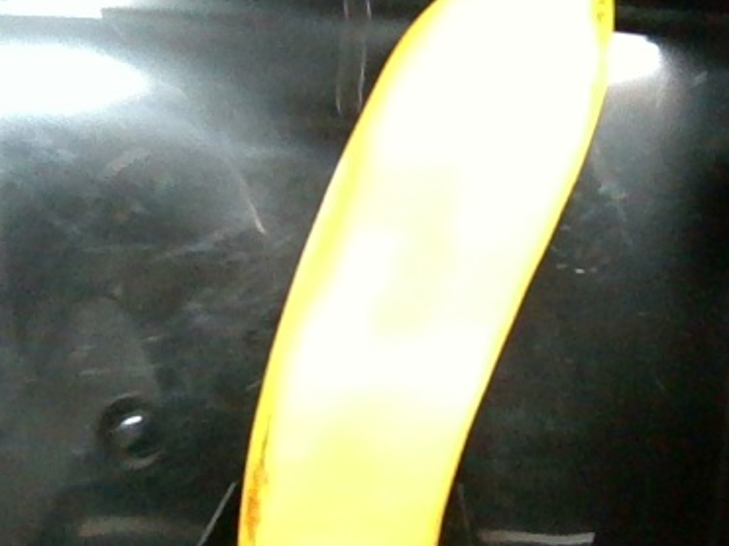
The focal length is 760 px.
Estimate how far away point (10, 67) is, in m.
0.172
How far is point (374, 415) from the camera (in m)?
0.120
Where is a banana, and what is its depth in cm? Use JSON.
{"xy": [407, 317], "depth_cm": 11.8}
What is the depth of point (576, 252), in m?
0.181
